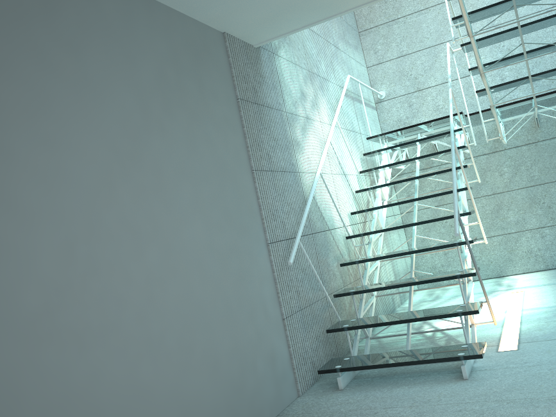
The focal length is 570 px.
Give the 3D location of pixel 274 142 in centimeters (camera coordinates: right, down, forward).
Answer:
(-2, -40, 340)

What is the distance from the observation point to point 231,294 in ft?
8.60

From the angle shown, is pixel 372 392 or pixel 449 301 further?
pixel 449 301

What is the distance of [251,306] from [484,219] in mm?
3666

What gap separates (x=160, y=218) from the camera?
225 centimetres

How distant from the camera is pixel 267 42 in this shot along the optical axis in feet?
11.2

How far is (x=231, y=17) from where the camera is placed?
2926 millimetres

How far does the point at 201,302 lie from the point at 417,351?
1241 millimetres

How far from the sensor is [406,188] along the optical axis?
236 inches

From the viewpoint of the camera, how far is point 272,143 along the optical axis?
3.39 m

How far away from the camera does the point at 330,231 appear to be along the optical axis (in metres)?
3.96

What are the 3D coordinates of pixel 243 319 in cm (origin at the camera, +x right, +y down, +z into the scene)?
(-16, 52, 267)

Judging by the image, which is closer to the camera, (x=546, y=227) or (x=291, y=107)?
(x=291, y=107)

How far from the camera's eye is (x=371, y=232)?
12.5 feet

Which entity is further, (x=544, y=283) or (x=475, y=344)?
(x=544, y=283)

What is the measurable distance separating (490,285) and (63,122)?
443 centimetres

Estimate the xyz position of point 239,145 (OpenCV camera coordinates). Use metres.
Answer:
(-0.20, -0.33, 3.01)

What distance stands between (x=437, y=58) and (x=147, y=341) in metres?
4.76

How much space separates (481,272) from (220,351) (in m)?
3.99

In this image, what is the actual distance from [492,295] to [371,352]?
64.4 inches

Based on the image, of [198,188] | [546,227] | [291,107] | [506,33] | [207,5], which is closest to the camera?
[198,188]

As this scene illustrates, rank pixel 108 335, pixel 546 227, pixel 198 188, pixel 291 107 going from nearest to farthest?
pixel 108 335, pixel 198 188, pixel 291 107, pixel 546 227

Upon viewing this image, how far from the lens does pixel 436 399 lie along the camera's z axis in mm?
2525
